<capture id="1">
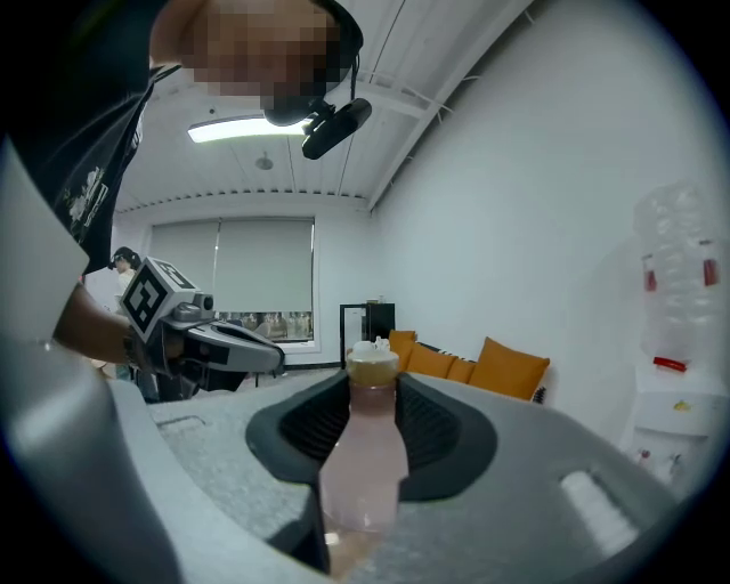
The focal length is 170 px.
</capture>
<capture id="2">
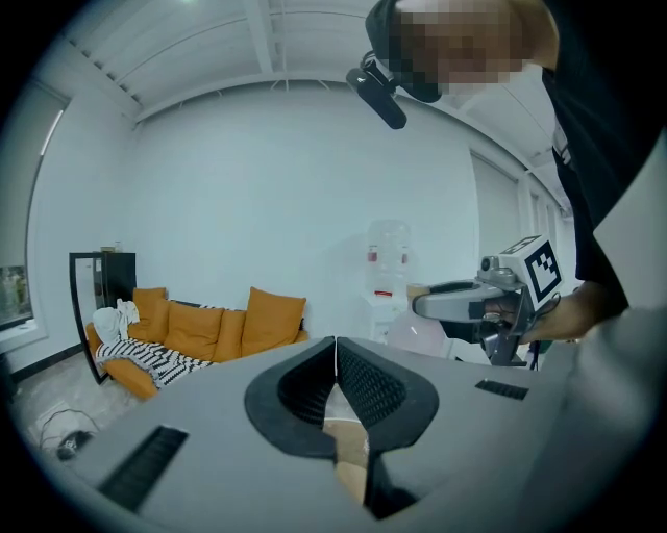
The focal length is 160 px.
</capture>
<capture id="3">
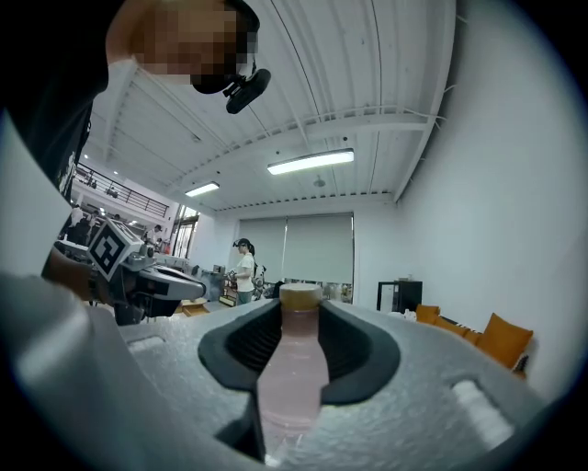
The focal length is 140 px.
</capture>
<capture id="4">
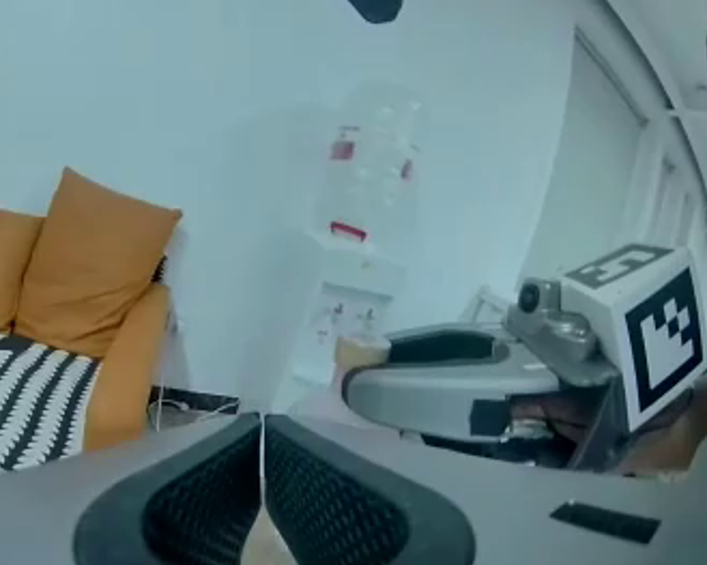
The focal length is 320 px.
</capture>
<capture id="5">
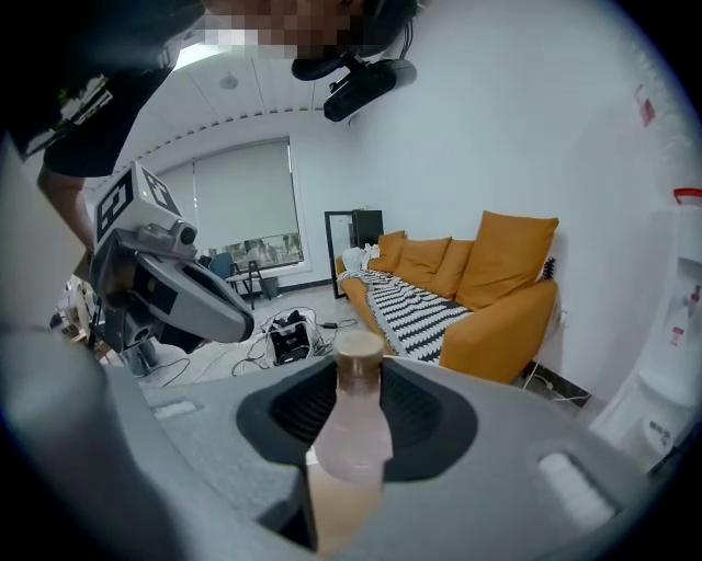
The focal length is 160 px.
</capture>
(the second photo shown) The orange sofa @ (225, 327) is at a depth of 0.9m.
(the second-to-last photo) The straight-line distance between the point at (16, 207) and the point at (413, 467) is 1.3m.
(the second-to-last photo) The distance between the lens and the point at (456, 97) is 1.3m.
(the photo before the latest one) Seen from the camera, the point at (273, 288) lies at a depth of 1.2m.
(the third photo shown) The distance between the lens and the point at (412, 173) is 2.1m.
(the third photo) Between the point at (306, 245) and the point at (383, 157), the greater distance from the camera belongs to the point at (306, 245).
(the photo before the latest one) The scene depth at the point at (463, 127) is 1.4m.
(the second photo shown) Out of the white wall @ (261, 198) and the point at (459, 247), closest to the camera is the white wall @ (261, 198).
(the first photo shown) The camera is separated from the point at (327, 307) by 3.0m.
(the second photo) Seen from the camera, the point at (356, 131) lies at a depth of 1.2m.
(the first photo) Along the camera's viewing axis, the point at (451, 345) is 1.3m out.
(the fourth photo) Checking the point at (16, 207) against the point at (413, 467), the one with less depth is the point at (413, 467).
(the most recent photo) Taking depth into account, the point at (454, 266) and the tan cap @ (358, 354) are 1.0m apart.
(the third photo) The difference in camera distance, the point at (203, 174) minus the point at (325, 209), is -1.2m.
